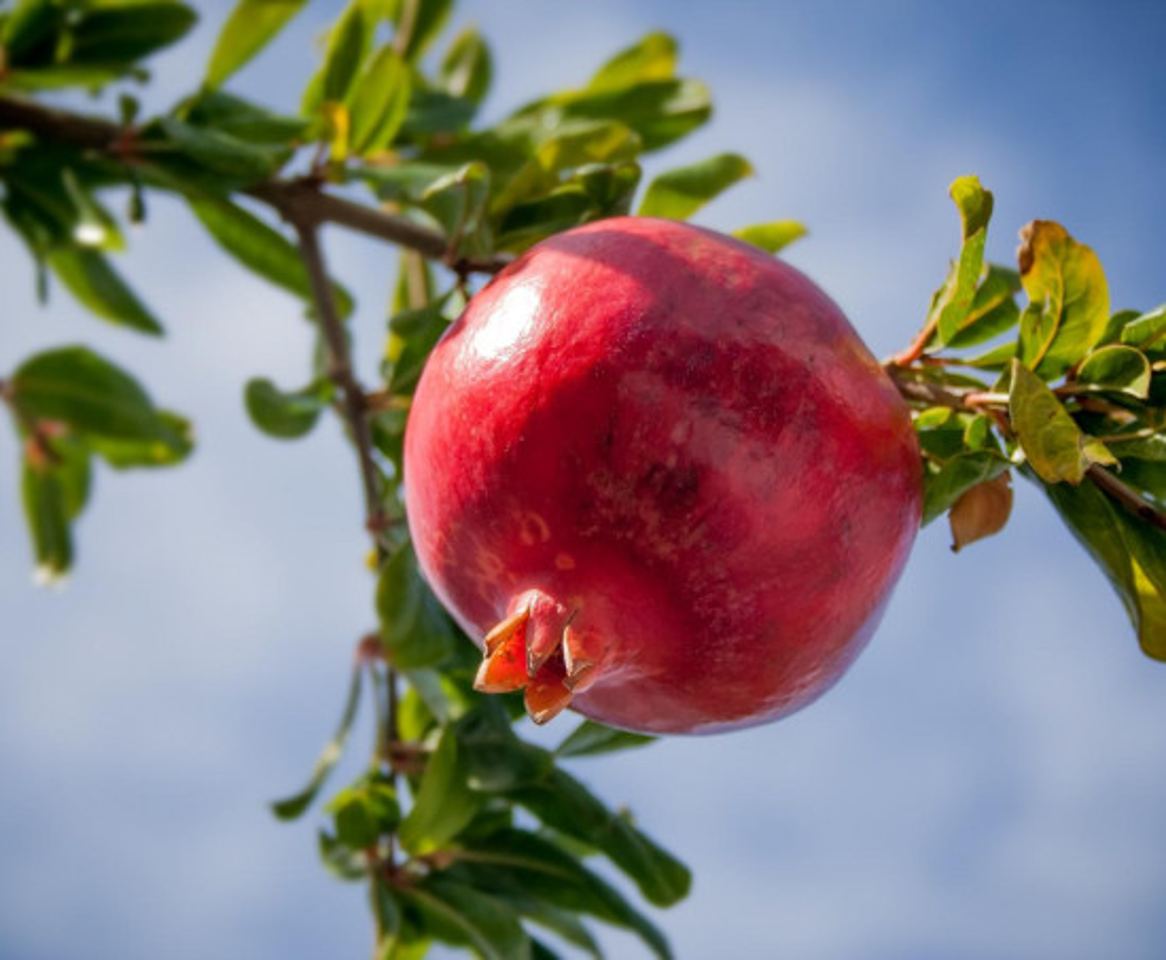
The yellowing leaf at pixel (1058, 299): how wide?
about 1.3 cm
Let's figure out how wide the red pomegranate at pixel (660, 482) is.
about 8.0 cm
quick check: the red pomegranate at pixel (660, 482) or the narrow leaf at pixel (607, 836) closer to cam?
the red pomegranate
